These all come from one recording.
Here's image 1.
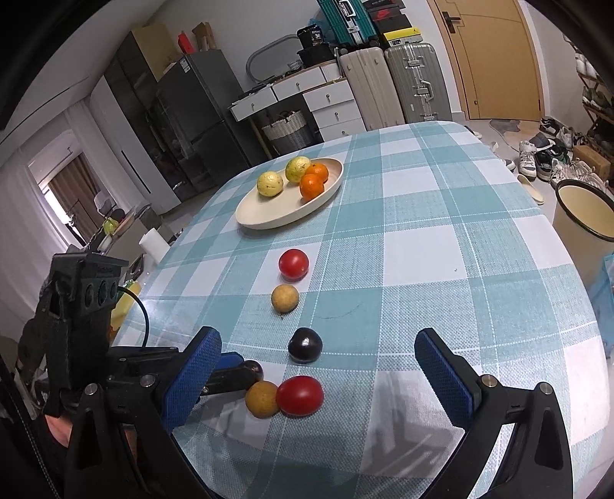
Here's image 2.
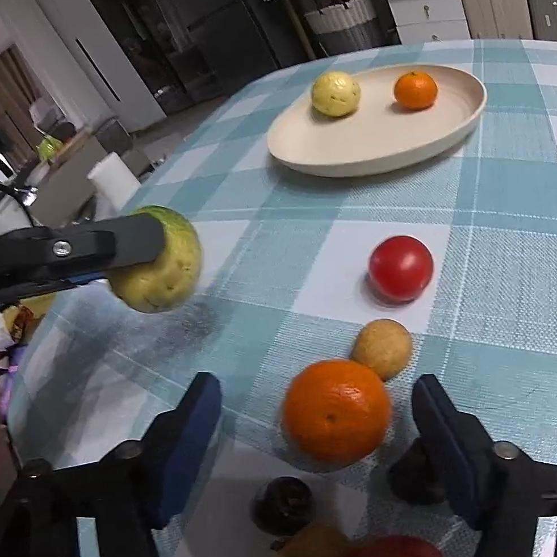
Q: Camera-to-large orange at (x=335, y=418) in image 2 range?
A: 115 mm
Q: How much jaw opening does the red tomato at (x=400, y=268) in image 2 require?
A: 32 mm
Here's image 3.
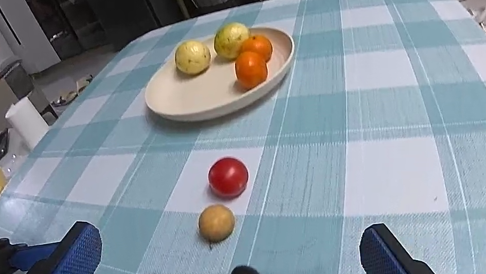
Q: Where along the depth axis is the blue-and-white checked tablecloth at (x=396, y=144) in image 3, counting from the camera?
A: 231 mm
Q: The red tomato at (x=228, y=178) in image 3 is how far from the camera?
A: 240 mm
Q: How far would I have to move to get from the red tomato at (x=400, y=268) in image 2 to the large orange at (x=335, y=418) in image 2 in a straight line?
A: 74 mm
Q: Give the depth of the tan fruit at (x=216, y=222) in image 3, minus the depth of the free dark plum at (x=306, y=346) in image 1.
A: 47 mm
